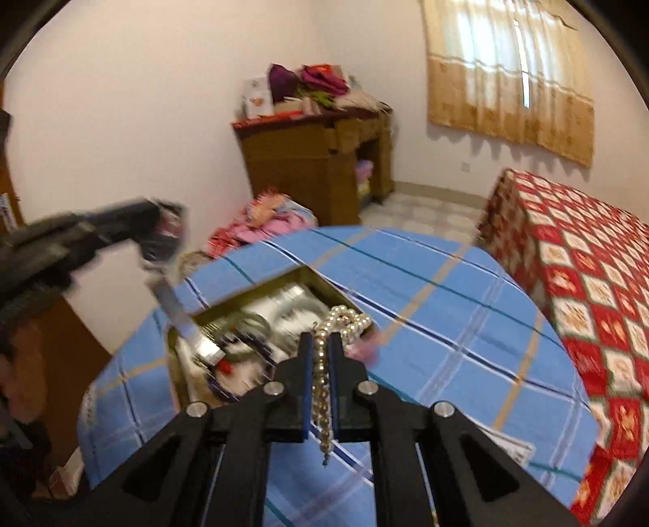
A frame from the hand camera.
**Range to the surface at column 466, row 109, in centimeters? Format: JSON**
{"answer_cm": 132.9}

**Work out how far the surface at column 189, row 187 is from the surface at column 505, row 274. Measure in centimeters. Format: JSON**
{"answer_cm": 131.5}

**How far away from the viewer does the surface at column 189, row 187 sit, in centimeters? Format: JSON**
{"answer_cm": 109.8}

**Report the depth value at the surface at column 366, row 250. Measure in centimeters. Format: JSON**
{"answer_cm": 39.1}

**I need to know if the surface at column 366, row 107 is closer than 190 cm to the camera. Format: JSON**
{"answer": true}

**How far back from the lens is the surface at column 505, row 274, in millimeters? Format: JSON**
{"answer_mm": 297}

